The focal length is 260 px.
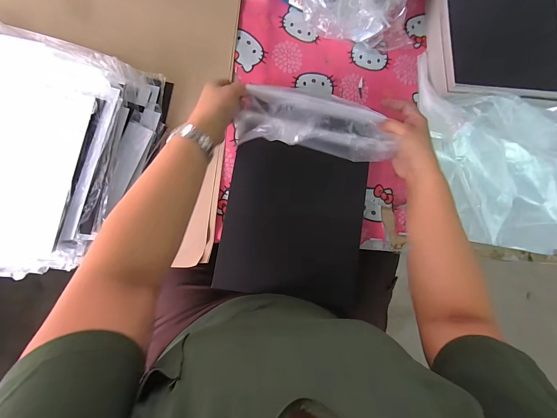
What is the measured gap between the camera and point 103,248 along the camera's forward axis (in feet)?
0.842

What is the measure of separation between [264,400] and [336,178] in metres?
0.427

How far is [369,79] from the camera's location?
0.545m

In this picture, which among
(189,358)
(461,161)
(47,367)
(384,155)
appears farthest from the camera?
(461,161)

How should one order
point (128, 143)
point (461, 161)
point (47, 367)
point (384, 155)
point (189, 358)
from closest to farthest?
point (47, 367), point (189, 358), point (384, 155), point (128, 143), point (461, 161)

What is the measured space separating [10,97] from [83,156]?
193mm

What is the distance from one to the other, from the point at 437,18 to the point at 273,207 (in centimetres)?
52.6

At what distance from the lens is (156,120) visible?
46.7 cm

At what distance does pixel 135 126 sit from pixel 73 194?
0.489 feet

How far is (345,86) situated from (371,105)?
0.216ft

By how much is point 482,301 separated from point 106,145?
0.583m

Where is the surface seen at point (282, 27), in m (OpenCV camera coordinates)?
(0.007, -0.371, 0.530)

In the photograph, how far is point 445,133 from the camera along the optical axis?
531 mm

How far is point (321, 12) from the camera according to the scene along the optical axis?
46.7 cm

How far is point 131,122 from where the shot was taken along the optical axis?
17.78 inches

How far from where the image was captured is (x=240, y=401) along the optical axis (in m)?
0.189

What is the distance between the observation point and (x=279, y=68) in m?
0.524

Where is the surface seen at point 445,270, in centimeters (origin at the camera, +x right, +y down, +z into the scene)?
(22.0, 8.2, 34.2)

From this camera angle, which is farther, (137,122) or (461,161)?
(461,161)

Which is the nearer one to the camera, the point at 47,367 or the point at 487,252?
the point at 47,367

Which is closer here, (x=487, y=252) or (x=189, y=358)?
(x=189, y=358)

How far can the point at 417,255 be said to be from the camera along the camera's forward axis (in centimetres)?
37.6

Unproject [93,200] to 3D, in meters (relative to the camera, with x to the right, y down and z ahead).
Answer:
(-0.296, -0.013, 0.414)
